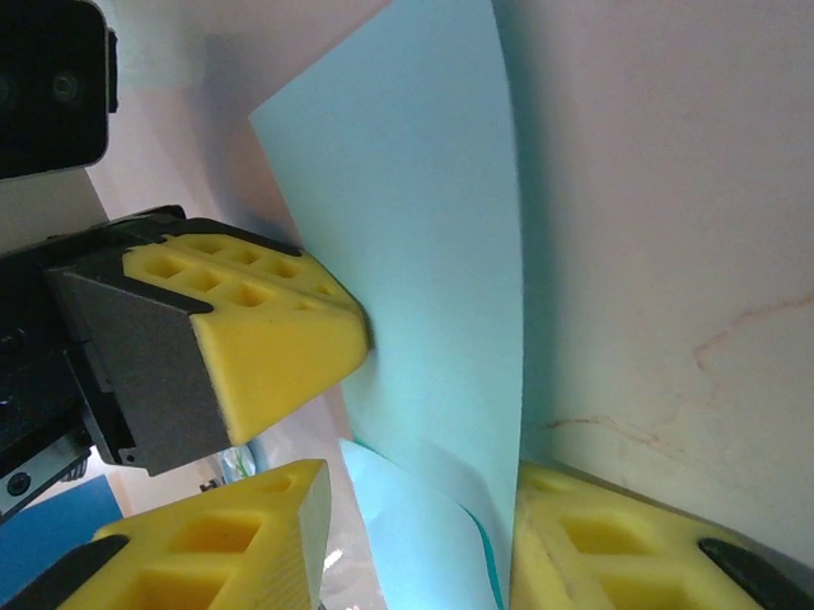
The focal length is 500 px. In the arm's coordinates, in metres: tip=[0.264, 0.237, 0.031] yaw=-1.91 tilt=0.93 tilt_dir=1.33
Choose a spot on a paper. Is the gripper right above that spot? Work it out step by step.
Paper: pixel (388, 142)
Where the gripper would land: (475, 445)
Error right in the image ≈ -0.032 m
Error up in the image ≈ 0.054 m
Image right, in the arm's axes = (cos(yaw), sin(yaw)) = (cos(-1.91), sin(-1.91)) = (-0.333, -0.943)
Image up, in the arm's axes = (-sin(yaw), cos(yaw)) = (0.943, -0.333)
Move = error right · image right + error up · image up = -0.032 · (-0.333, -0.943) + 0.054 · (0.943, -0.333) = (0.062, 0.012) m
Target = tip + move = (0.264, 0.237) + (0.062, 0.012) = (0.326, 0.249) m
Length of the move = √(0.062² + 0.012²) = 0.063 m
Lined up (within 0.02 m)? 0.063 ≥ 0.02, so no
